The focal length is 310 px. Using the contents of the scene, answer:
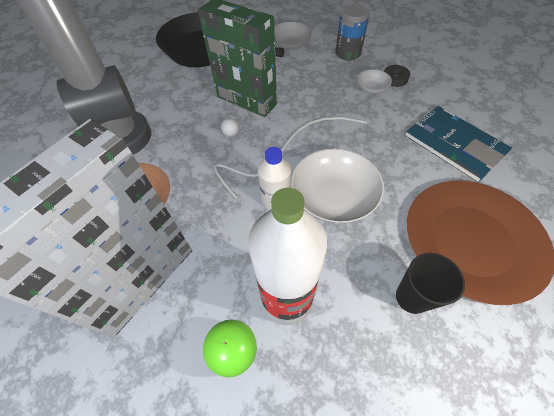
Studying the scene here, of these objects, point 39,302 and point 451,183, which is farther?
point 451,183

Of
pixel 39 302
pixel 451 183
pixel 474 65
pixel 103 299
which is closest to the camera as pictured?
pixel 39 302

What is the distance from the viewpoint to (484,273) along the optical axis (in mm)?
552

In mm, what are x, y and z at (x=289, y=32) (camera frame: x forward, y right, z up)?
(974, 39, 542)

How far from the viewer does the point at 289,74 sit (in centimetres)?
88.0

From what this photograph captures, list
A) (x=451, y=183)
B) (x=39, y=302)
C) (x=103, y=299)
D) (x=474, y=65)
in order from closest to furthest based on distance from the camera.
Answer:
(x=39, y=302), (x=103, y=299), (x=451, y=183), (x=474, y=65)

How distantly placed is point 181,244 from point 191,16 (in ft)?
2.622

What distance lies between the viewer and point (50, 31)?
0.537 m

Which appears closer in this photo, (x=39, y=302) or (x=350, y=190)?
(x=39, y=302)

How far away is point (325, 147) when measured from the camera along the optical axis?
2.394ft

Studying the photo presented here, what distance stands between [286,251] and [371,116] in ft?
1.949

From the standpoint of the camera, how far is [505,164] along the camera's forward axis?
0.689m

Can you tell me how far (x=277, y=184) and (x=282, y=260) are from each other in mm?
270

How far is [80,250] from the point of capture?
367 mm

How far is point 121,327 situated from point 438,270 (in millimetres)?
529

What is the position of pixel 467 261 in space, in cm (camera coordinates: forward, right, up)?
(56.5, 34.9, -9.8)

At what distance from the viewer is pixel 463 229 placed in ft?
1.970

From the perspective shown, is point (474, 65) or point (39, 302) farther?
point (474, 65)

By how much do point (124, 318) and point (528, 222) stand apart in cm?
75.5

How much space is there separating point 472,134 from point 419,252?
1.166 ft

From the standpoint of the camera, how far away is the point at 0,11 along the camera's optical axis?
3.653ft

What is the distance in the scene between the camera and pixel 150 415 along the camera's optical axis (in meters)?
0.453

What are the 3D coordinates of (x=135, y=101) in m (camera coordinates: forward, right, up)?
(0.835, -0.378, 0.284)
